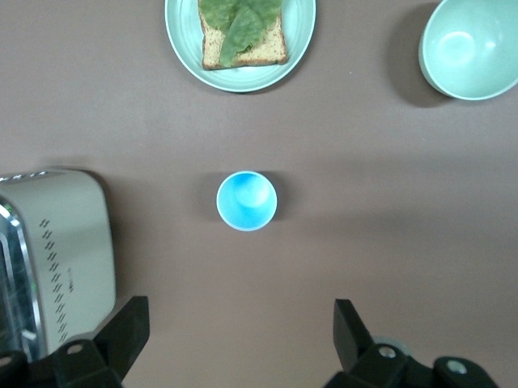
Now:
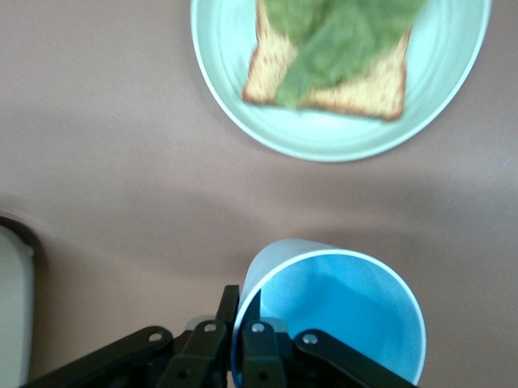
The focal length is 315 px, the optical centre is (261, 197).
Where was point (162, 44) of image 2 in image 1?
[151, 47]
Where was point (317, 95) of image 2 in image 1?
[241, 56]
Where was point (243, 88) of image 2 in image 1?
[202, 61]
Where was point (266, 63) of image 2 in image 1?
[211, 45]
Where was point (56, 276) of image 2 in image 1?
[117, 198]
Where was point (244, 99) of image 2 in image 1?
[203, 68]
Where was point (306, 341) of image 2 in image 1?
on the gripper
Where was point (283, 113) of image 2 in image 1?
[225, 71]
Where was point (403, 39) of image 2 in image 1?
[278, 18]
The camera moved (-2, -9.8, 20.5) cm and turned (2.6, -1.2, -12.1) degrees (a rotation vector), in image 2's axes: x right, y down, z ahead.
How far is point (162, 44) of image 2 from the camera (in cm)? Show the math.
In image 1: (151, 47)
Lens distortion: small
Corrected for the turn = (151, 47) rotated by (-2.6, 1.2, 12.1) degrees = (192, 47)
Parallax in x = 192 - 162 = 30 px
Pixels from centre = 192 - 261 = -69 px
Depth = (focal length * move right - pixels from centre * move ahead) / parallax = (315 * (-2) - (-69) * 20.5) / 30 = (-630 - (-1414.5)) / 30 = 784.5 / 30 = 26.1 cm
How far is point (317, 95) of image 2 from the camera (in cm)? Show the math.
In image 1: (241, 56)
Lens distortion: small
Corrected for the turn = (241, 56) rotated by (-2.6, 1.2, 12.1) degrees = (276, 72)
Parallax in x = 276 - 317 = -41 px
Pixels from centre = 276 - 261 = 15 px
Depth = (focal length * move right - pixels from centre * move ahead) / parallax = (315 * (-2) - 15 * 20.5) / (-41) = (-630 - 307.5) / (-41) = -937.5 / (-41) = 22.9 cm
